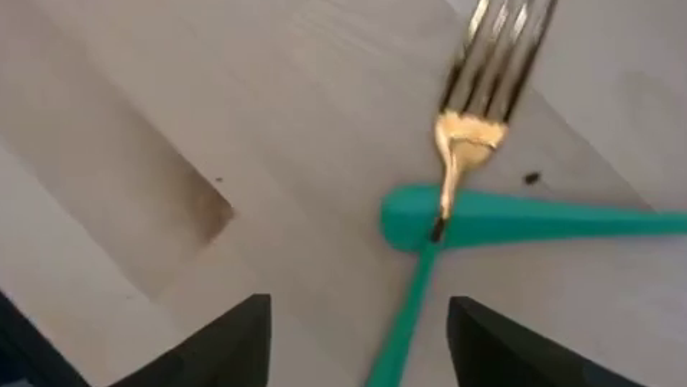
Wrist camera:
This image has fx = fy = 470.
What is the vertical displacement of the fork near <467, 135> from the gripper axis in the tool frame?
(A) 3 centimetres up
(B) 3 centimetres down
A
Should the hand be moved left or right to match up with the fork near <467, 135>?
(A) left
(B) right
B
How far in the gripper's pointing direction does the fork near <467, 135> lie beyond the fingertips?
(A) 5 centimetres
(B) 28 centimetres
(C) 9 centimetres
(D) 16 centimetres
A
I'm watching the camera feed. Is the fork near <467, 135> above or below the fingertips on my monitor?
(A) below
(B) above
B
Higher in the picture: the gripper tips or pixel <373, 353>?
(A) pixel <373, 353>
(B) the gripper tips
B
